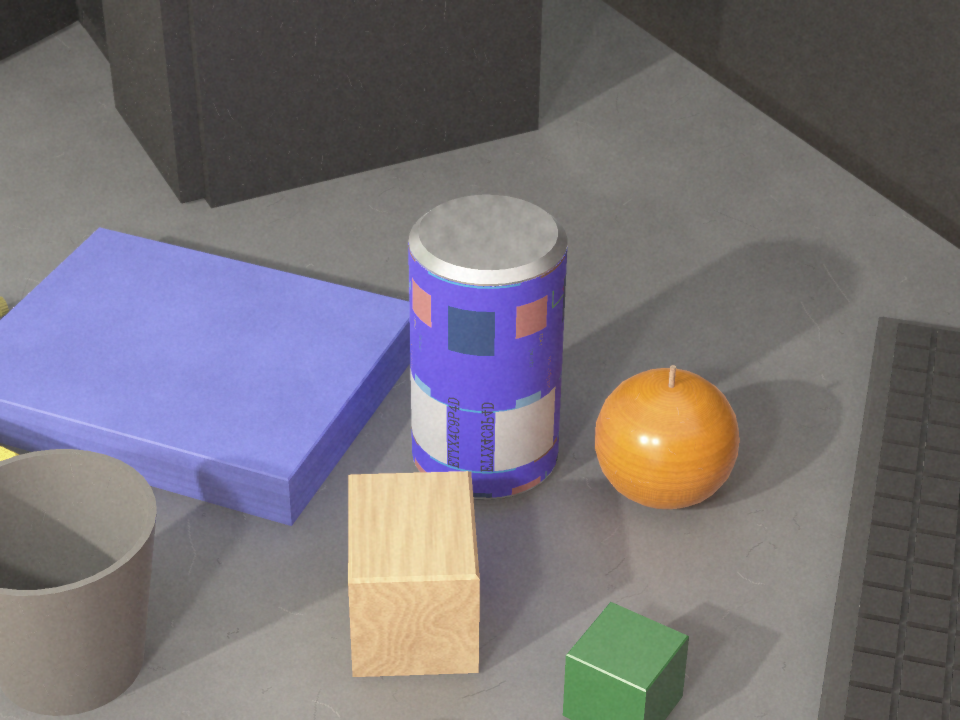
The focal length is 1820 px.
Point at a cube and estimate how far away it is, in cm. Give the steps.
Position in the image: (625, 669)
Edge pixels: (566, 659), (685, 665)
Size in the image = √((685 - 566)² + (665 - 659)²) = 119 px
Actual size ≈ 4.7 cm
Distance = focal length · actual size / size in the image = 1820 · 4.7 / 119 = 71.9 cm
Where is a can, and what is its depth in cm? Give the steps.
Position in the image: (487, 341)
Edge pixels: (487, 195), (487, 499)
Size in the image = 499 - 195 = 304 px
Actual size ≈ 13.3 cm
Distance = focal length · actual size / size in the image = 1820 · 13.3 / 304 = 79.6 cm
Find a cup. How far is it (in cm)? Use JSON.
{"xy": [62, 544], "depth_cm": 72.6}
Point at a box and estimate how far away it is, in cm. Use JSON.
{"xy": [198, 370], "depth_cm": 83.2}
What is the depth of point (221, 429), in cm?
79.7
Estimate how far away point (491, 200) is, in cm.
77.2
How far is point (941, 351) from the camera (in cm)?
86.9
